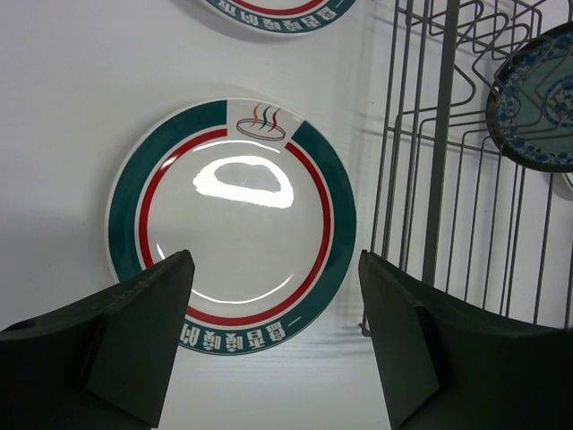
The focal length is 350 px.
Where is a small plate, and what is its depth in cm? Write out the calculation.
Pixel: (234, 181)
Edges: (149, 133), (320, 312)
Span in the image = sqrt((320 - 149)**2 + (312 - 133)**2) = 248 px
True span ~ 19.9 cm
Distance from the camera = focal length * true span / span in the image = 350 * 19.9 / 248 = 28.1 cm
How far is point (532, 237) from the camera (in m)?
0.454
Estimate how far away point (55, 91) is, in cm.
23.3
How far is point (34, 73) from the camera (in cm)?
22.8
